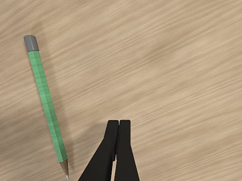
Q: Looking at this frame, how far are the fingertips from the pencil? I need it in cm. Number only.
A: 7.3
